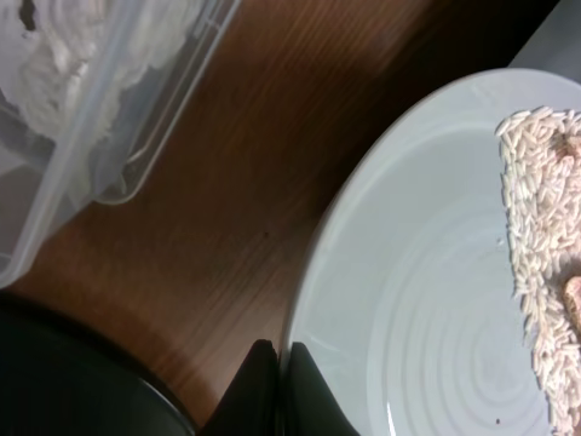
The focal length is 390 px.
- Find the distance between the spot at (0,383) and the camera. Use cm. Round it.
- about 31 cm
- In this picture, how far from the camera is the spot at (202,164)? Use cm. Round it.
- about 23 cm
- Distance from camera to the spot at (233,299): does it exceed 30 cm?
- no
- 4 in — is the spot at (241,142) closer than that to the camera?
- no
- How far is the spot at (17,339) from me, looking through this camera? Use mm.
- about 285 mm
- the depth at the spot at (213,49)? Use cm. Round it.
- about 20 cm
